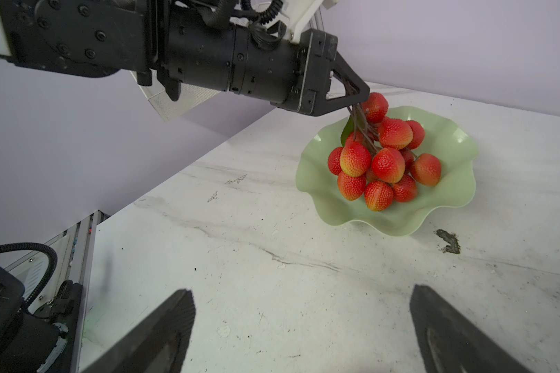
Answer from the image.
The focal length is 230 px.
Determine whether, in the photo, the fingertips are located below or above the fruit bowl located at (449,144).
below
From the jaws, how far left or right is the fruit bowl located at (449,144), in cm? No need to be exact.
20 to the right
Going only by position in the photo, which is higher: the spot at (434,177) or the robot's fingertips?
the spot at (434,177)
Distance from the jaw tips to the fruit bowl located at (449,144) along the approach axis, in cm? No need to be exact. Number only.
22
